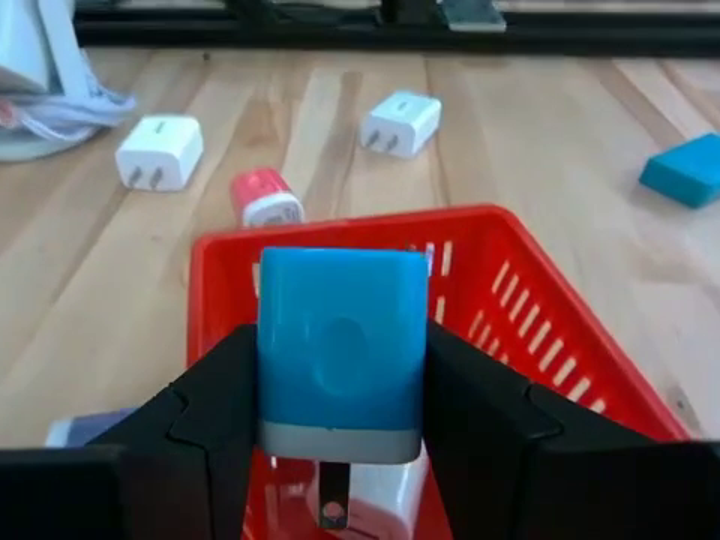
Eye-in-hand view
Say the depth of the blue block. (Unit: centimeters)
9 cm or so.

Grasp planning: width of the blue block, in centimeters?
3 cm or so.

